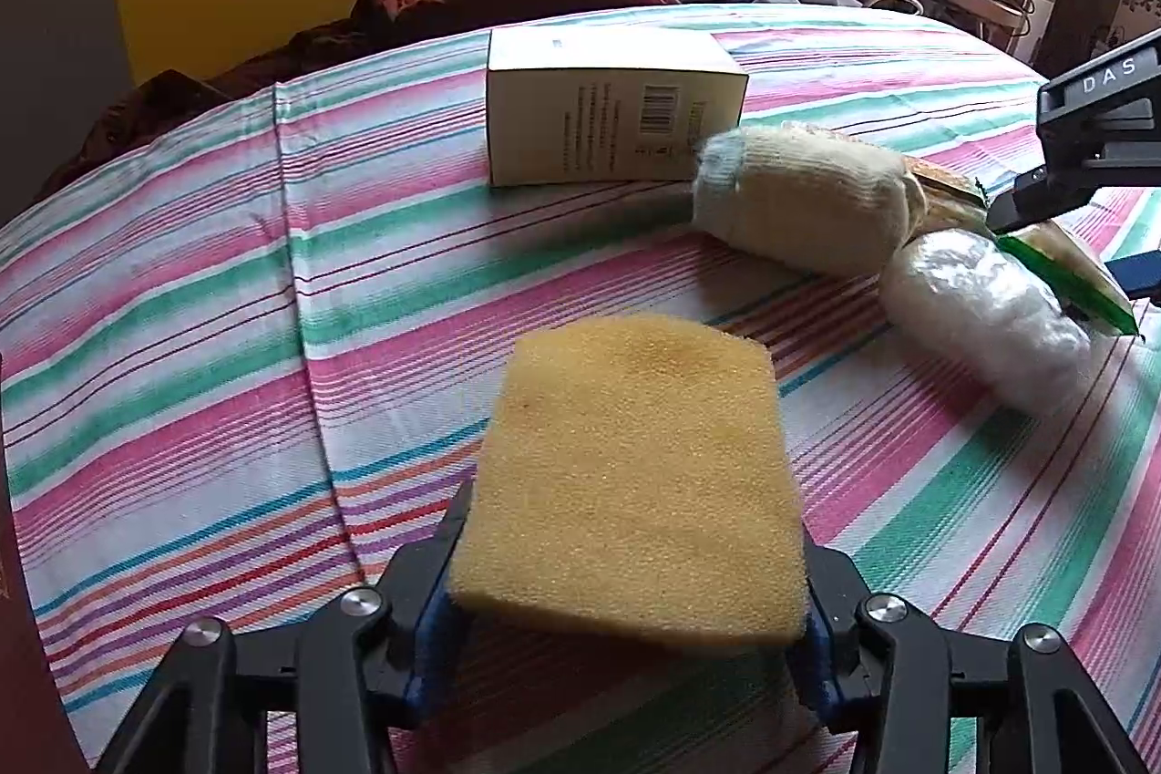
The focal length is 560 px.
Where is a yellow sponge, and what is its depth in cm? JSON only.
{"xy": [633, 488], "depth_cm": 8.6}
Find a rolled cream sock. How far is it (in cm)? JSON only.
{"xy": [806, 199], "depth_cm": 15.7}
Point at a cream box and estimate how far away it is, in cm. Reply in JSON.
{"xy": [614, 113], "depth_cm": 19.2}
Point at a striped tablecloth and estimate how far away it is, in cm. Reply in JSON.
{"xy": [197, 295], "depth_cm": 15.8}
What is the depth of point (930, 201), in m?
0.198
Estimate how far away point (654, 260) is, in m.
0.184
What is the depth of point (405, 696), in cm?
6.1
